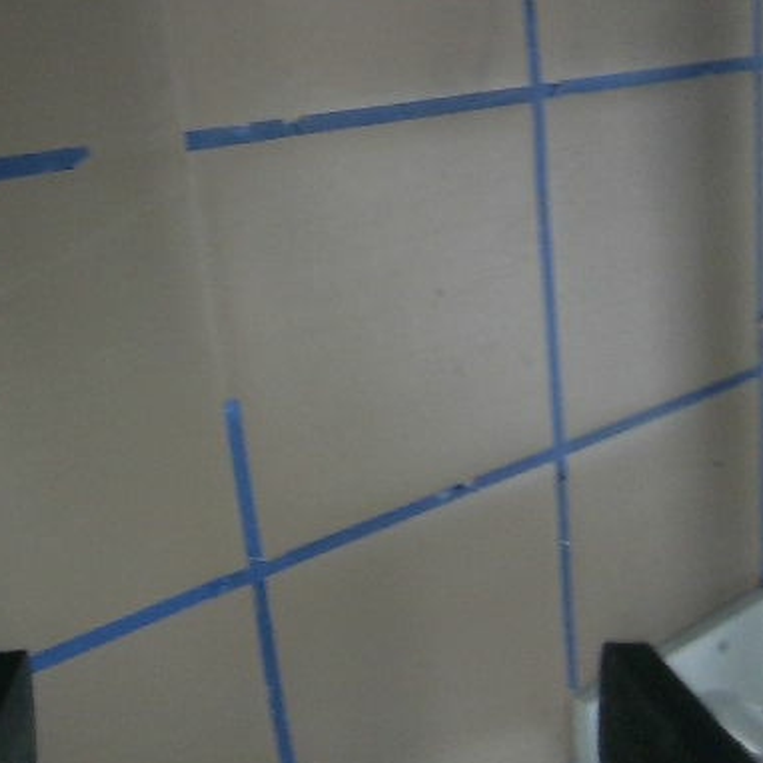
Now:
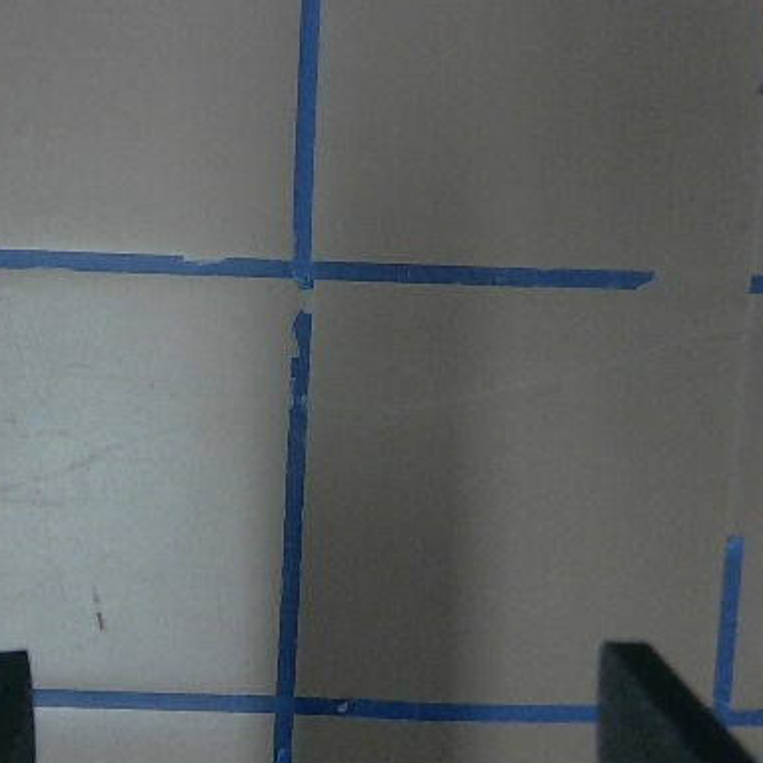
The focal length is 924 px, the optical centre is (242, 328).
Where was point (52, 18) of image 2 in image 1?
out of view
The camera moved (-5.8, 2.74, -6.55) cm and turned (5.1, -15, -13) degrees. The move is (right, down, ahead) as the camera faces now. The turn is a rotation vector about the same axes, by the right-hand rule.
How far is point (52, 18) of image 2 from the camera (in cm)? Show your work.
Same point in image 1: out of view, so can't triangulate
Depth ≈ 47.3 cm
